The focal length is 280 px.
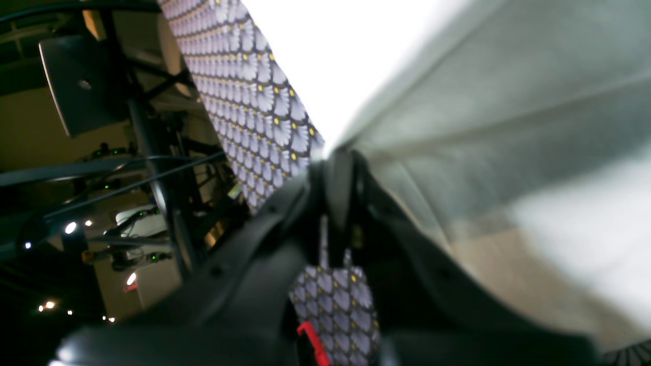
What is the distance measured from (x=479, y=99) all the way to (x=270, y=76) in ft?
0.647

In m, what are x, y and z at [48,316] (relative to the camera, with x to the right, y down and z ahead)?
(-3.189, 1.478, 3.045)

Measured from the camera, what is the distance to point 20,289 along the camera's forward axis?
293.6 cm

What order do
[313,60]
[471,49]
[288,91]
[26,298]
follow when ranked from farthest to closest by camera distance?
[26,298]
[288,91]
[313,60]
[471,49]

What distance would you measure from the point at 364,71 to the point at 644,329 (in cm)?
15.9

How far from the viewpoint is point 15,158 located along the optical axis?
3.015m

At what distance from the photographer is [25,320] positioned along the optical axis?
291.2 centimetres

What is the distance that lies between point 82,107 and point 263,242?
124.6 cm

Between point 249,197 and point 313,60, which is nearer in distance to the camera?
point 313,60

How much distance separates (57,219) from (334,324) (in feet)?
1.646

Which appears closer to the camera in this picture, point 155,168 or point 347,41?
point 347,41

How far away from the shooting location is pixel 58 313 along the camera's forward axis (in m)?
3.109

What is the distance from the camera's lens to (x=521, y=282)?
11.5 centimetres

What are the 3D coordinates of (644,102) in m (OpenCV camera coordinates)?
(0.091, -0.024, 0.078)

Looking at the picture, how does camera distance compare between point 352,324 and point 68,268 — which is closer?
point 352,324

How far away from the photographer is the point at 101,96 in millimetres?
987

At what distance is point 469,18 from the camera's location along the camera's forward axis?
0.107 meters

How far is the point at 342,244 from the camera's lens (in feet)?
0.321

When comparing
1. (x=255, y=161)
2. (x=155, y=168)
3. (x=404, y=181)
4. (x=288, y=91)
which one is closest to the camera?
(x=404, y=181)

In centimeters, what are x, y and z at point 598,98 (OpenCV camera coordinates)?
(8.6, -2.8, 8.7)

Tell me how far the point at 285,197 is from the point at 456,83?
8.4 cm

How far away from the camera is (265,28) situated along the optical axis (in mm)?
232
